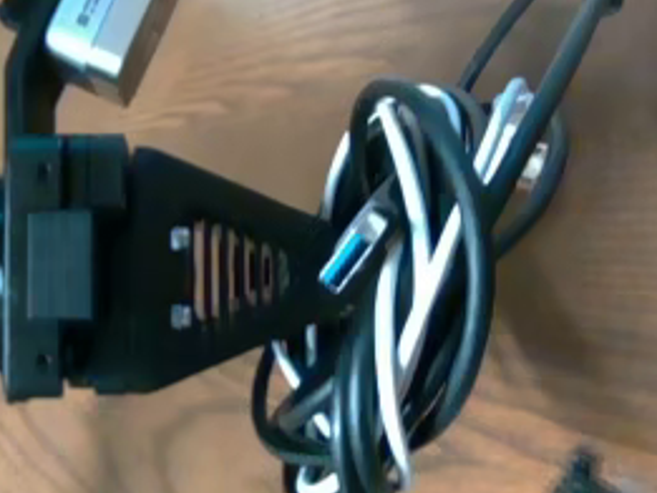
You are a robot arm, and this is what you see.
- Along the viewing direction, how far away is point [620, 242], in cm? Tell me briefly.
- From where the picture was taken, point [620, 242] is about 27.0 cm away.
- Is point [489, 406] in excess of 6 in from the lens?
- yes
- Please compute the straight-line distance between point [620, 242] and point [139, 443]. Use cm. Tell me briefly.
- Point [620, 242] and point [139, 443] are 29.3 cm apart.
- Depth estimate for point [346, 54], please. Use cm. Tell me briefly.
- From the lens, point [346, 54] is about 45.7 cm away.
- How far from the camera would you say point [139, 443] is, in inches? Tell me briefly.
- Point [139, 443] lies at roughly 17.8 in from the camera.
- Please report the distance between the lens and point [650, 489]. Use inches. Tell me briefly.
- The depth of point [650, 489] is 9.0 in.
